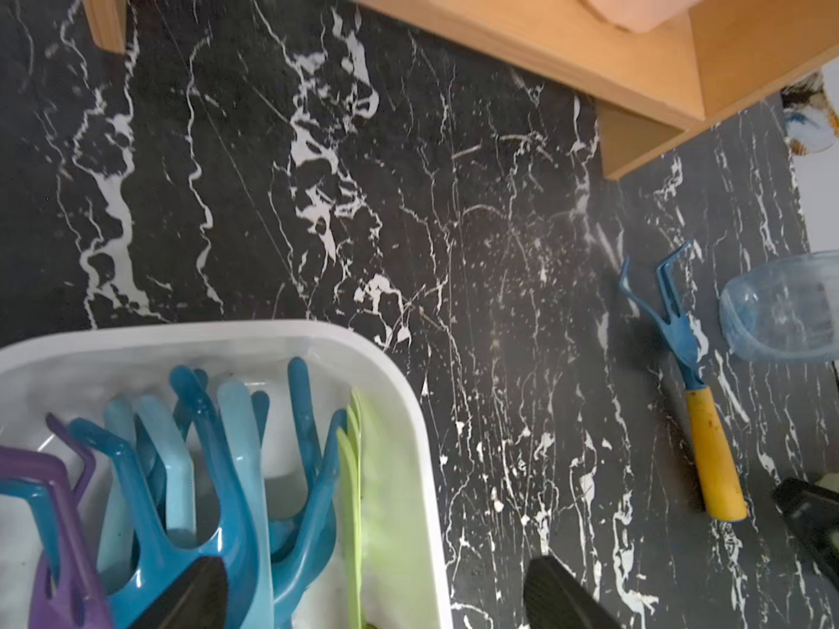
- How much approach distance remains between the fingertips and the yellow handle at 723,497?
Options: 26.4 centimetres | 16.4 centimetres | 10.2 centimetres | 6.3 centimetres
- 16.4 centimetres
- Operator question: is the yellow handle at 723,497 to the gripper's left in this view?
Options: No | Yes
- No
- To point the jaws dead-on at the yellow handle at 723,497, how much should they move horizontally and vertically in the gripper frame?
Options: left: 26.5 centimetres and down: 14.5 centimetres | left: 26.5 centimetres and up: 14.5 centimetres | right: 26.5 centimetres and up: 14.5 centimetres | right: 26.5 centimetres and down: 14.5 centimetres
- right: 26.5 centimetres and down: 14.5 centimetres
